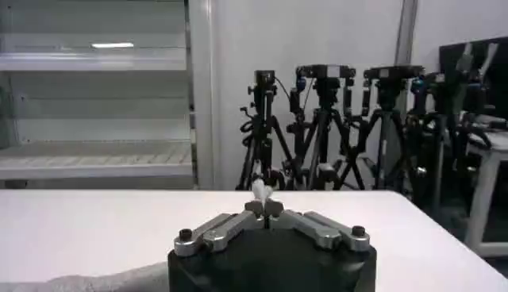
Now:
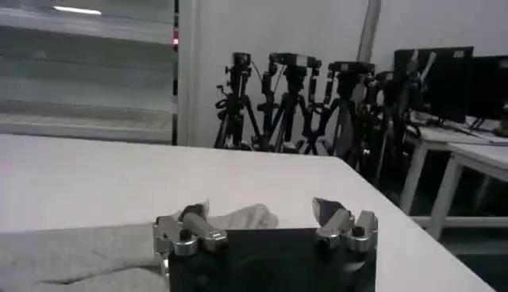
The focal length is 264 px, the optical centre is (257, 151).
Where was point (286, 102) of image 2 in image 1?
[319, 120]
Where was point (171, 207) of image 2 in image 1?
out of view
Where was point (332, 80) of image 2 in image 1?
[369, 89]
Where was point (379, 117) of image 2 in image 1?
[431, 125]
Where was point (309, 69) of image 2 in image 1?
[343, 79]
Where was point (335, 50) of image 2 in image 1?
[366, 54]
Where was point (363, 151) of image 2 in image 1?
[417, 168]
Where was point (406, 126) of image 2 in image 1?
[469, 135]
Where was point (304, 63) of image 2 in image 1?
[336, 73]
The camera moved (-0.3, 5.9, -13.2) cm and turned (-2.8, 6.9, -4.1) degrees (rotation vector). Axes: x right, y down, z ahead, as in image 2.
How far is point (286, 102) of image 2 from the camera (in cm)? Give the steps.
In image 1: (319, 120)
Lens distortion: small
Corrected for the turn = (319, 120) rotated by (2.8, -6.9, 4.1) degrees = (289, 111)
Shift in y = 111 − 102 = 9 px, too small to triangulate
Depth by eye ≈ 123.9 cm
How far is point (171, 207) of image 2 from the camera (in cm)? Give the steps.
In image 1: out of view, so can't triangulate
Depth by eye ≈ 41.3 cm
